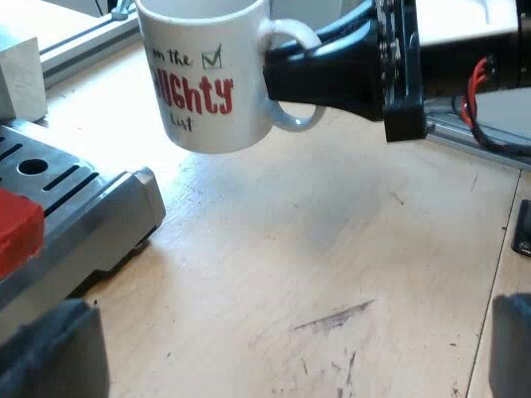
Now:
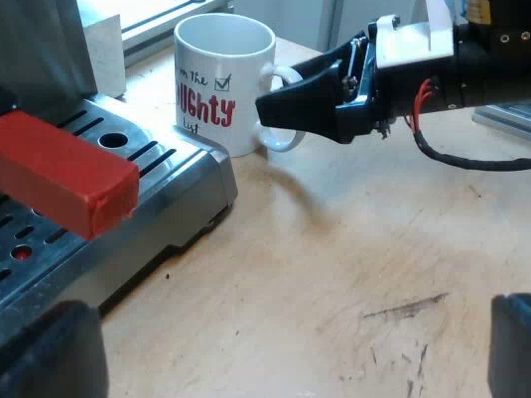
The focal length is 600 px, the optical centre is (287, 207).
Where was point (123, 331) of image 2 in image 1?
hidden
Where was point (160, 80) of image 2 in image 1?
[84, 99]
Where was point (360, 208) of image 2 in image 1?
[289, 221]
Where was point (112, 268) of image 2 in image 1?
[35, 298]
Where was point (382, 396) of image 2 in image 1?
out of view
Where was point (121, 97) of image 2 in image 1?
[42, 120]
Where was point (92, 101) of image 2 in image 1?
[10, 127]
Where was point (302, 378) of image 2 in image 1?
[234, 395]
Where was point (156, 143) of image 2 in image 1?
[78, 167]
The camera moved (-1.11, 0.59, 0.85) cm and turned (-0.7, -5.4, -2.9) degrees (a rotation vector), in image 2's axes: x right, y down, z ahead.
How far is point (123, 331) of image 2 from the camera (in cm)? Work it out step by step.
Same point in image 1: hidden, so can't triangulate
Depth ≈ 36.3 cm
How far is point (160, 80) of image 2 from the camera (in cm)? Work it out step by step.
Same point in image 1: (84, 99)
Lens distortion: small
Corrected for the turn = (84, 99) rotated by (0.7, 5.4, 2.9) degrees = (151, 86)
Parallax in x = 151 - 160 = -9 px, too small to triangulate
Depth ≈ 60.3 cm
